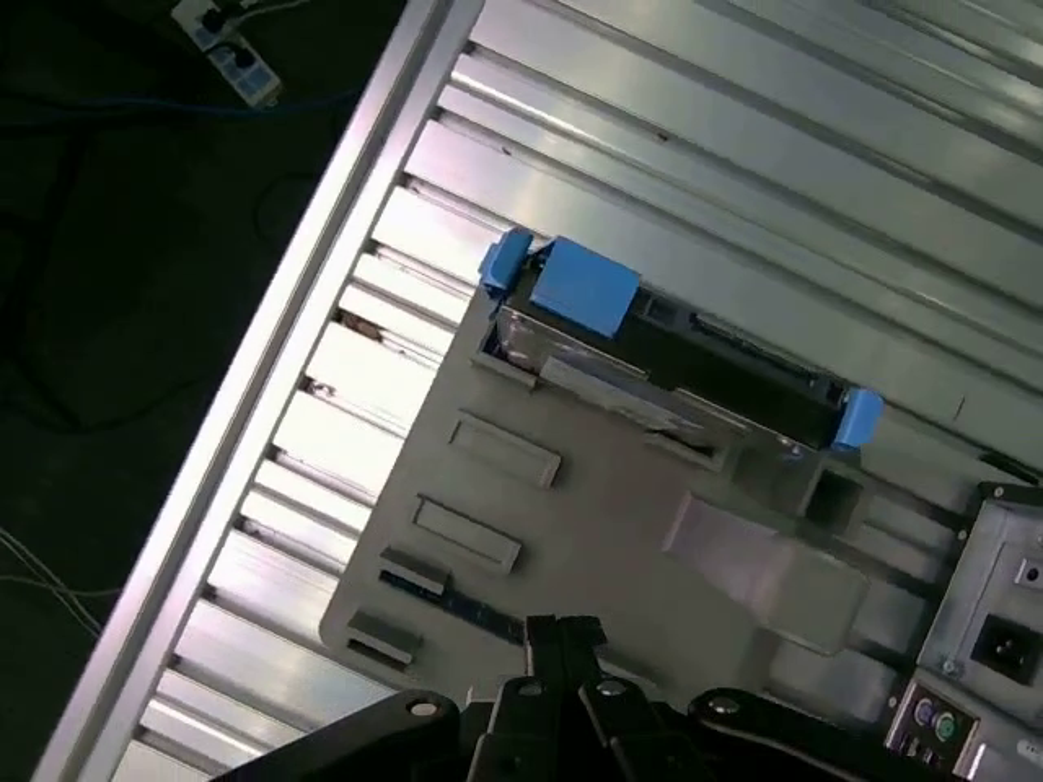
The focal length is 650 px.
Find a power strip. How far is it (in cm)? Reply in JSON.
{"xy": [255, 82], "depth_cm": 115.1}
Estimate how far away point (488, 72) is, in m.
0.34
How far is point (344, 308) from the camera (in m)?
0.34
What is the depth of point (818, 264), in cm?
34.0
